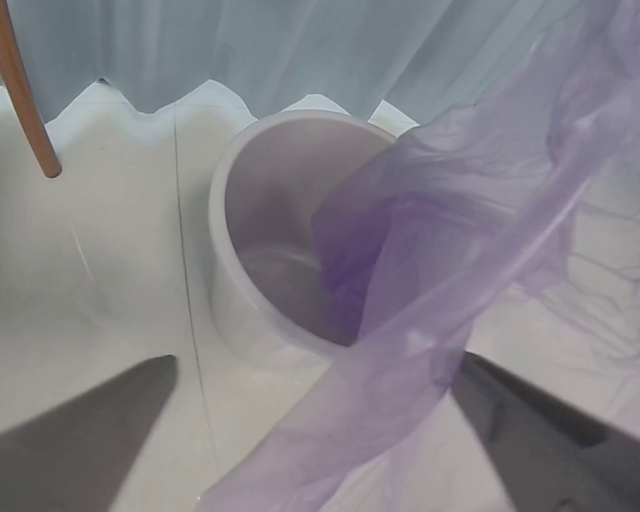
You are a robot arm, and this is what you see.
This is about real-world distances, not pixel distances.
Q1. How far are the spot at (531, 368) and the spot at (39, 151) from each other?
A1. Approximately 88.2 cm

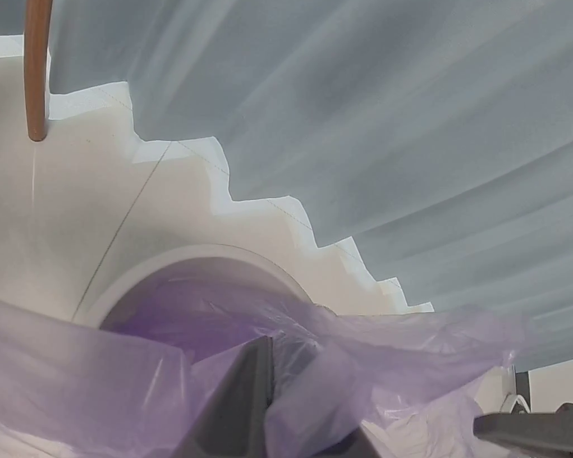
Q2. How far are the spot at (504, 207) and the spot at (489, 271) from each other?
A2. Approximately 22.3 cm

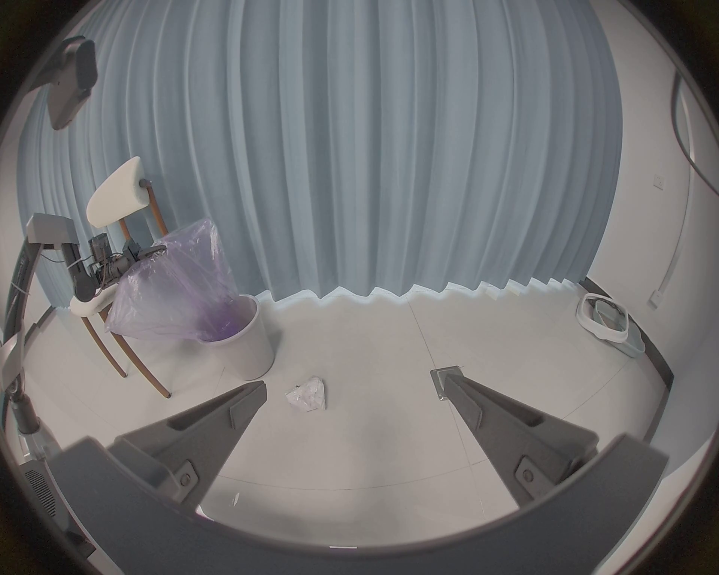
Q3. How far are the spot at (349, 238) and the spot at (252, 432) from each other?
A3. Approximately 78.3 cm

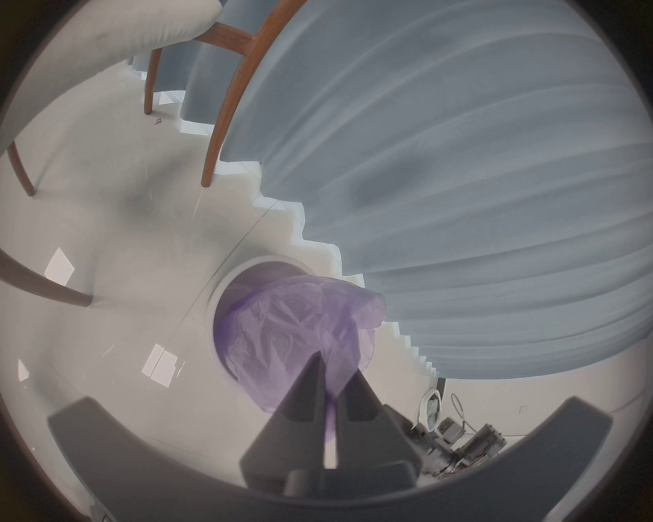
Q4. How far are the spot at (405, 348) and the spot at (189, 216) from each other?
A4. Approximately 131.2 cm

